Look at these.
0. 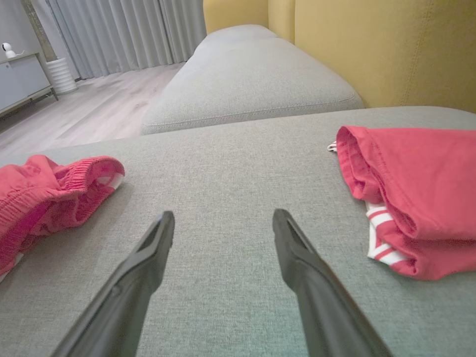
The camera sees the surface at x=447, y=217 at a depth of 16.4 cm.
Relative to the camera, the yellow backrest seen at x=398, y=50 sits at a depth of 50.3 cm.
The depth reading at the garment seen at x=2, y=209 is 15.4 cm.
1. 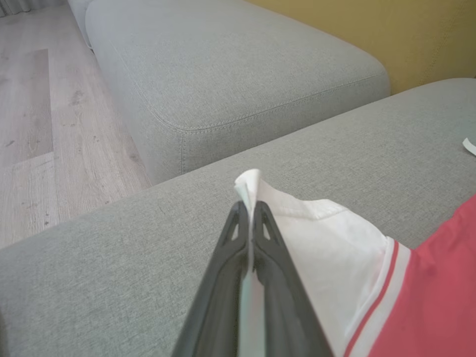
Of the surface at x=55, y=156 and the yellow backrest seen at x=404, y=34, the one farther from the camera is the surface at x=55, y=156.
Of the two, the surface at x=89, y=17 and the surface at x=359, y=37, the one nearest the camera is the surface at x=359, y=37.
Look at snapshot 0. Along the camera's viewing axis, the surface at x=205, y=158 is 30.3 cm out.
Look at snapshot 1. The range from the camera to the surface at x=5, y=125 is 101.2 cm.
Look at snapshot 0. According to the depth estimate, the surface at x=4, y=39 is 234.6 cm from the camera.
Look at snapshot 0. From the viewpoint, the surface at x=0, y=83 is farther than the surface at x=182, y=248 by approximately 175.4 cm.
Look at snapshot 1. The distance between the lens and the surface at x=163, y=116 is 42.0 cm.
